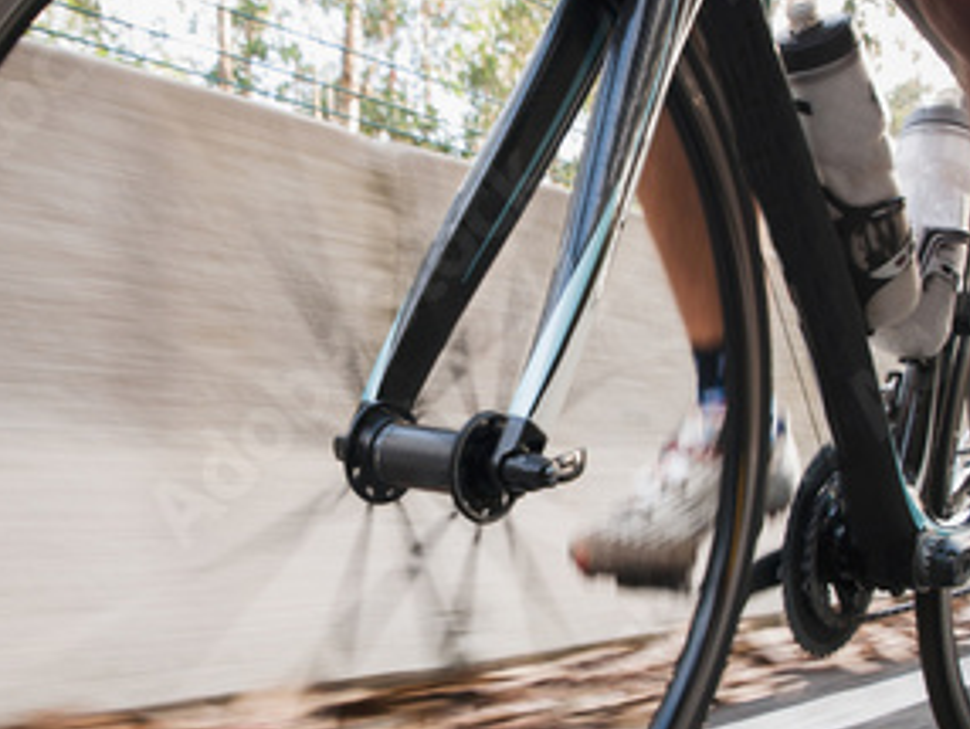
[request] Compute the real length of the chainring near 822,564. (in feet) Leave out the unit.
[reply] 0.6
[request] What's the depth of the chainring near 822,564 in this frame? (in feet) Leave out the unit.
[reply] 4.7
